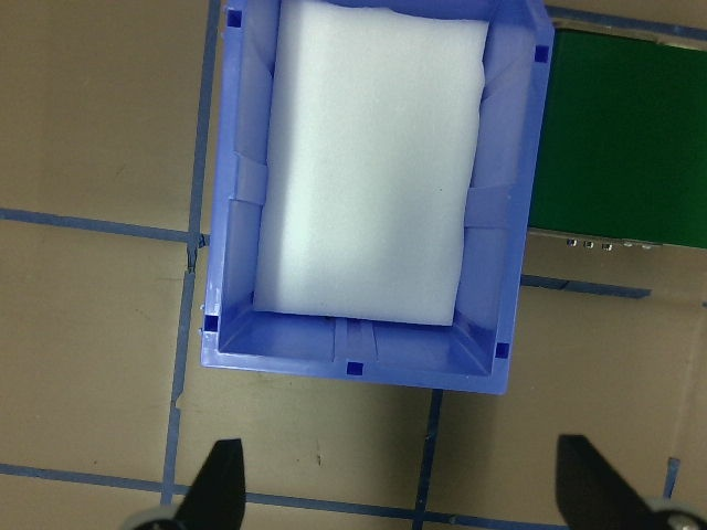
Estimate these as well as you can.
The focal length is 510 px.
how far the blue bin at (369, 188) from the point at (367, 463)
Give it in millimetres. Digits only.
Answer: 254
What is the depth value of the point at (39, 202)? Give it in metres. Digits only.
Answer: 0.449
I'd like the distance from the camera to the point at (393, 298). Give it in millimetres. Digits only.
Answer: 425
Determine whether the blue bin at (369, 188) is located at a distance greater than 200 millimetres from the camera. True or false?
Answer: True.
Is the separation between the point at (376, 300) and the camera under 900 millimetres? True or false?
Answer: True.
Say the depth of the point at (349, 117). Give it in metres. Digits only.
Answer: 0.413
